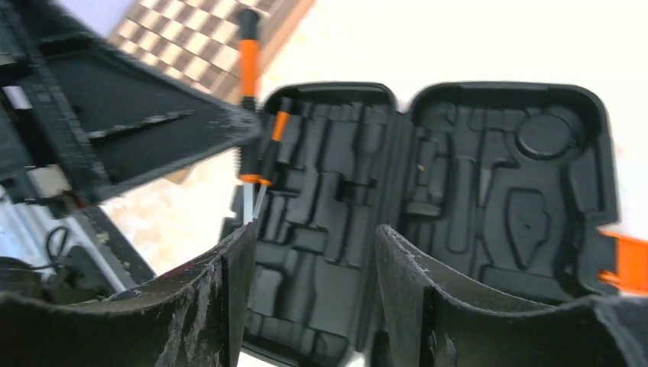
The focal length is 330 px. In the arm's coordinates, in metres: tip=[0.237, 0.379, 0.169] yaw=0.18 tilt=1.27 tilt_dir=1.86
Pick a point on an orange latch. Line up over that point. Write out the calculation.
Orange latch: pixel (628, 279)
Spot straight below the gripper: (375, 270)
Gap right in the image ~ 0.169 m
Gap up in the image ~ -0.013 m
Image right, in the arm's axes = (cos(yaw), sin(yaw)) = (cos(0.18), sin(0.18)) = (0.984, 0.179)
Image up, in the arm's axes = (-sin(yaw), cos(yaw)) = (-0.179, 0.984)
Move = gap right * image right + gap up * image up = 0.169 * (0.984, 0.179) + (-0.013) * (-0.179, 0.984) = (0.169, 0.017) m
Target = tip + move = (0.237, 0.379) + (0.169, 0.017) = (0.406, 0.396) m
Distance to move = sqrt(0.169**2 + 0.017**2) = 0.170 m
Lined up before the move (within 0.02 m)? 0.170 >= 0.02, so no
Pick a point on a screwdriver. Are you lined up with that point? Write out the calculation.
Screwdriver: pixel (282, 118)
Spot straight below the gripper: (375, 270)
Gap right in the image ~ -0.085 m
Gap up in the image ~ 0.155 m
Image right, in the arm's axes = (cos(yaw), sin(yaw)) = (cos(0.18), sin(0.18)) = (0.984, 0.179)
Image up, in the arm's axes = (-sin(yaw), cos(yaw)) = (-0.179, 0.984)
Move = gap right * image right + gap up * image up = -0.085 * (0.984, 0.179) + 0.155 * (-0.179, 0.984) = (-0.111, 0.137) m
Target = tip + move = (0.237, 0.379) + (-0.111, 0.137) = (0.126, 0.516) m
Distance to move = sqrt((-0.111)**2 + 0.137**2) = 0.176 m
Lined up (within 0.02 m)? 0.176 >= 0.02, so no
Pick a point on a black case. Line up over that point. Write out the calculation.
Black case: pixel (480, 171)
Spot straight below the gripper: (375, 270)
Gap right in the image ~ 0.091 m
Gap up in the image ~ 0.074 m
Image right, in the arm's axes = (cos(yaw), sin(yaw)) = (cos(0.18), sin(0.18)) = (0.984, 0.179)
Image up, in the arm's axes = (-sin(yaw), cos(yaw)) = (-0.179, 0.984)
Move = gap right * image right + gap up * image up = 0.091 * (0.984, 0.179) + 0.074 * (-0.179, 0.984) = (0.076, 0.089) m
Target = tip + move = (0.237, 0.379) + (0.076, 0.089) = (0.313, 0.468) m
Distance to move = sqrt(0.076**2 + 0.089**2) = 0.117 m
Lined up before the move (within 0.02 m)? 0.117 >= 0.02, so no
